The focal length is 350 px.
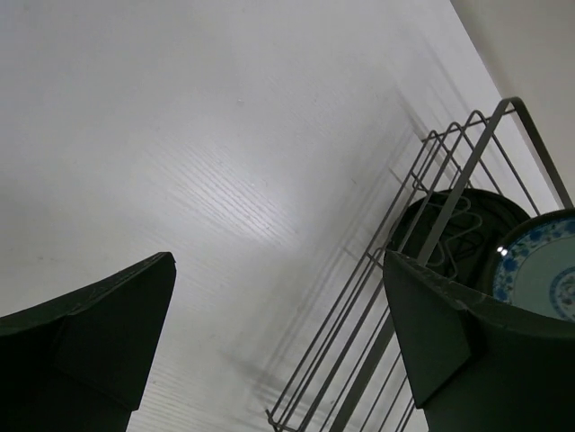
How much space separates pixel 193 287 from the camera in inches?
11.90

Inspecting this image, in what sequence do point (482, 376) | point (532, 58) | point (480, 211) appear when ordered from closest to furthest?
point (482, 376) → point (480, 211) → point (532, 58)

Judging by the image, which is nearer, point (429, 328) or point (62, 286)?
point (429, 328)

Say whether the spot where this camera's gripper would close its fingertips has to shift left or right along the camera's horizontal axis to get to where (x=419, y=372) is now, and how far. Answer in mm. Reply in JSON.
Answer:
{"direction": "right", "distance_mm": 47}

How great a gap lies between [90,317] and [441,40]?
49.0 centimetres

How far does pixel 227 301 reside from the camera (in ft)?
1.053

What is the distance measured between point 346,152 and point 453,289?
11.47 inches

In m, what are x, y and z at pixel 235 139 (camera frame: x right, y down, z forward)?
(-0.048, -0.071, 0.308)

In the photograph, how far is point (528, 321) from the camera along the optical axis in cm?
7.3

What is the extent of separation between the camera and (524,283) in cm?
31.0

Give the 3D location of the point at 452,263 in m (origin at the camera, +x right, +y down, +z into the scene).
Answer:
(0.170, 0.044, 0.366)

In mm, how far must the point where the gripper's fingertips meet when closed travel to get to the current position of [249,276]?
187

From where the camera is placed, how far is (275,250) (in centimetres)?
34.2

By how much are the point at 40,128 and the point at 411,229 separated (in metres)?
0.327

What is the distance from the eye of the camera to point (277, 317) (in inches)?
13.80

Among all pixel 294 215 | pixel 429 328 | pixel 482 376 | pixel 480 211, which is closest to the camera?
pixel 482 376

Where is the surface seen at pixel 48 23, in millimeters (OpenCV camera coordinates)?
(-160, -131, 231)

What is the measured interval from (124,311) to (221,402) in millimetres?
264

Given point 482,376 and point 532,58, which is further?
point 532,58

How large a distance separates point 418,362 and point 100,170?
245 millimetres

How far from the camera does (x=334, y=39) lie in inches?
13.83

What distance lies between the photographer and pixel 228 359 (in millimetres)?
328

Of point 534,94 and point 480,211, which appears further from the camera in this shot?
point 534,94

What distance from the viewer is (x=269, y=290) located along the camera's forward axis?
0.343 meters

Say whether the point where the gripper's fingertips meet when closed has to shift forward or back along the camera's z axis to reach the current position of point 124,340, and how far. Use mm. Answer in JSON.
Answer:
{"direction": "back", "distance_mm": 42}

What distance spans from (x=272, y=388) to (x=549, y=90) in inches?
20.82

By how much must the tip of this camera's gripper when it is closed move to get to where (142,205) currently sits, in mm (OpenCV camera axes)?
(-109, -28, 124)
